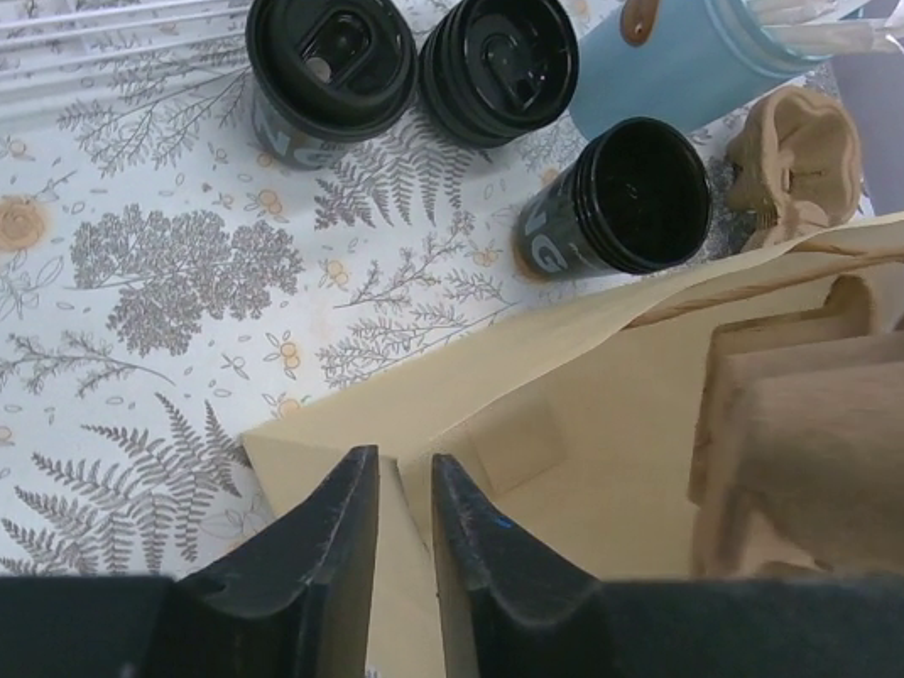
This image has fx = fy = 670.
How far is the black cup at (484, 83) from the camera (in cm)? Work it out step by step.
Physical size ≈ 10.2 cm
Edge pixels: (440, 128), (561, 7)
Apparent size = √((561 − 440)² + (128 − 7)²) = 171 px
Depth = focal length × physical size / apparent size = 670 × 10.2 / 171 = 40.0 cm
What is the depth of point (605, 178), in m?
0.402
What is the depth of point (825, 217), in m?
0.511
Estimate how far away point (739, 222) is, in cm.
54.4
